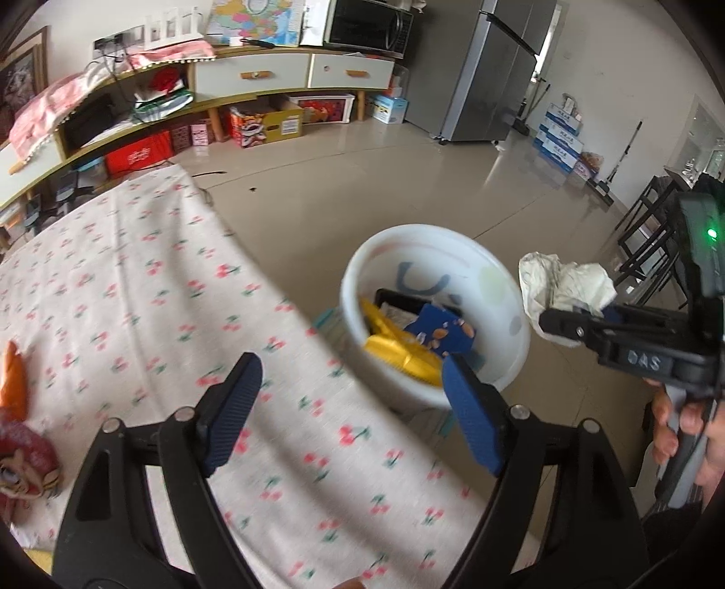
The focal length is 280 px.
(1) Determine whether the cherry-print cloth @ <150, 295> is located at a distance greater than 39 cm from the camera.
Solution: no
(2) Is the paper @ <561, 280> in excess of 7 cm from the lens?
Solution: yes
(3) Is the blue wrapper @ <442, 333> more remote from the camera than the spot at <495, 210>?
Solution: no
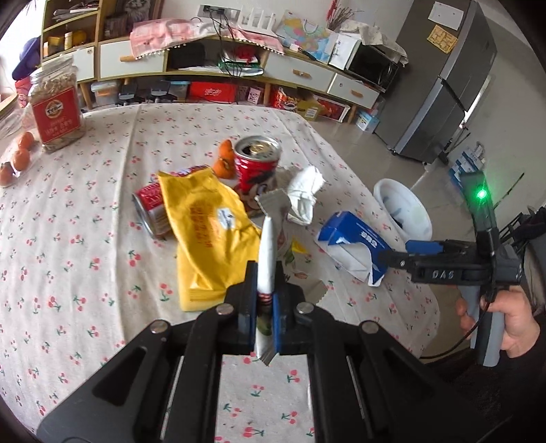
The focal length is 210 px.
(4) Determine whether the white snack wrapper @ <268, 253> is located at a distance greater than 6.4 cm from the camera.
Solution: yes
(5) Is the crumpled white tissue @ <305, 193> in excess of 14 cm from the lens?
Solution: yes
(6) Is the yellow bag @ <207, 232> more remote from the camera than the spot at <372, 202>?
Solution: no
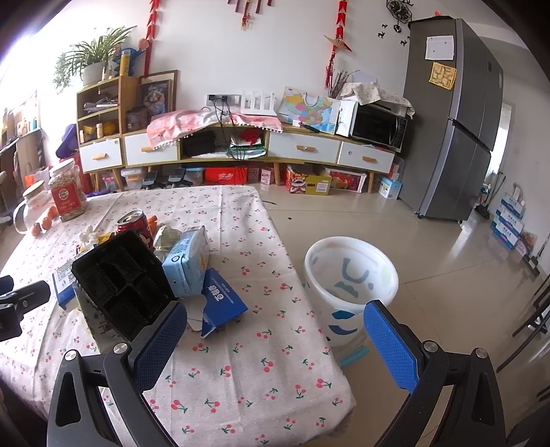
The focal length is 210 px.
(7) Determine whether the white bin @ <350, 285> is located at a distance greater than 120 cm from the camera.
Solution: no
(8) Is the tray @ <119, 285> in excess of 10 cm from the lens?
Solution: yes
(9) Is the flat blue carton @ <220, 303> more remote from the camera than the spot at <370, 398>?
Solution: no
